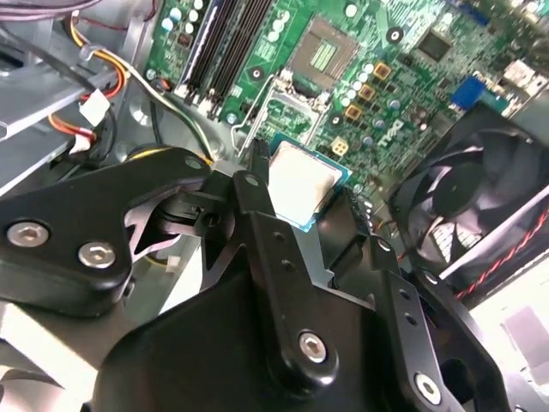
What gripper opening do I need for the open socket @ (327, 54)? 39 mm
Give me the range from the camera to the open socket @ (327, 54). 254 mm
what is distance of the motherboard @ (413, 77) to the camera 262 mm
